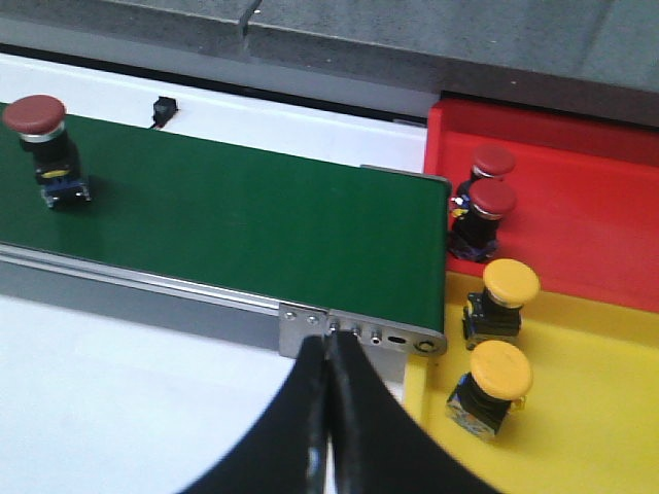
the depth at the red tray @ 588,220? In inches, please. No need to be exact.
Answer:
20
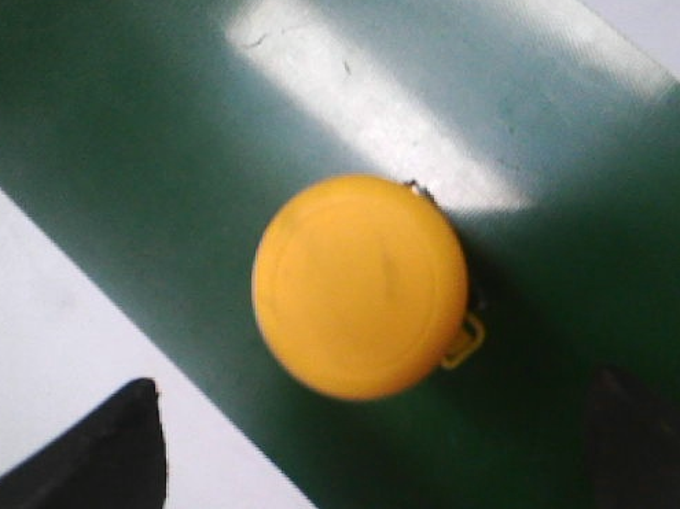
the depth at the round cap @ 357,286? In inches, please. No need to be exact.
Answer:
5
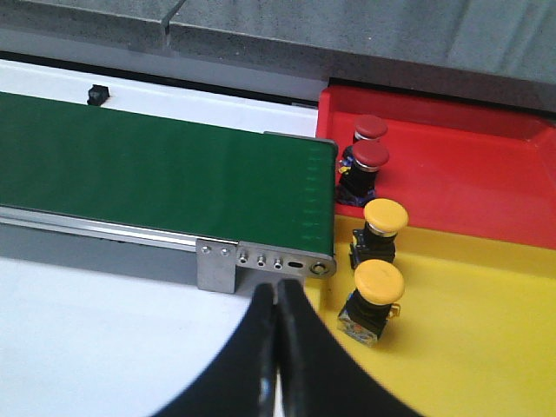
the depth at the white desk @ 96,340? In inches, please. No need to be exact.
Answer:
14
